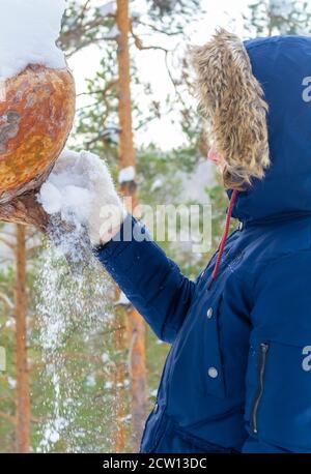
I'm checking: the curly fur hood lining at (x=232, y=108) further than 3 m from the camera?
No.
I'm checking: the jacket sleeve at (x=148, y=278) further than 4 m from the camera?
No.
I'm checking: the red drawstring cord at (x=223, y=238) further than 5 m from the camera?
No.
